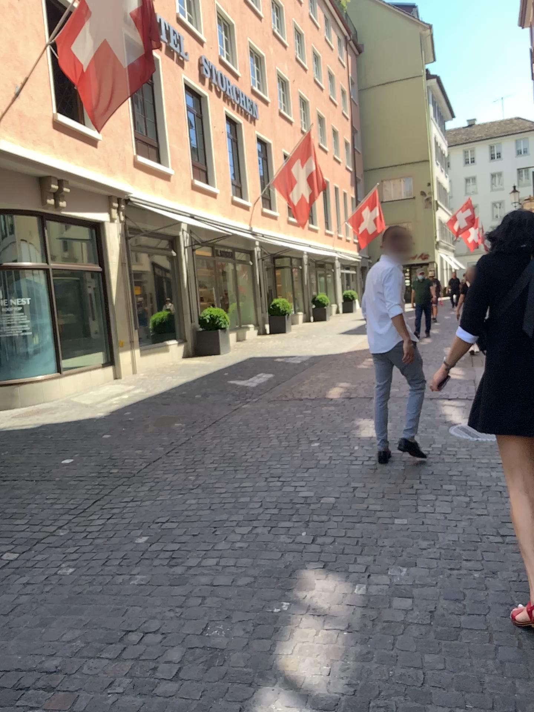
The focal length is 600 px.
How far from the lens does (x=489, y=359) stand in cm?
242

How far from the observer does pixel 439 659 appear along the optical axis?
2.15 m

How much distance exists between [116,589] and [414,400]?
97.8 inches

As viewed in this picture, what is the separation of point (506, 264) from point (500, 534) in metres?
1.53

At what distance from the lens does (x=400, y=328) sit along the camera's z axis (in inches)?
172

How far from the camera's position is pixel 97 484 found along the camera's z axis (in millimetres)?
4672

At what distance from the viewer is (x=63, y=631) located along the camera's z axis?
2.54m

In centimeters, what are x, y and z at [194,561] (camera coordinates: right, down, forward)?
(-38, 107, 307)

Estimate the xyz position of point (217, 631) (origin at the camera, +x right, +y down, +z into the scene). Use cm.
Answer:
(-21, 112, 240)

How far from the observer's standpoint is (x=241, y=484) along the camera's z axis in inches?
169

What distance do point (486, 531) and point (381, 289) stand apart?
1.81m

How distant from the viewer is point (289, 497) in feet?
12.9

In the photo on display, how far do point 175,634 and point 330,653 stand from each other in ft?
2.10

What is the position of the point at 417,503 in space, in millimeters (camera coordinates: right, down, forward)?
(914, 917, 3654)

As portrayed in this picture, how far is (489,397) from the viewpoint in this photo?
2.41 meters

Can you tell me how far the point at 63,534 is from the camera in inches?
145

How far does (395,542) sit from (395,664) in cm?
102
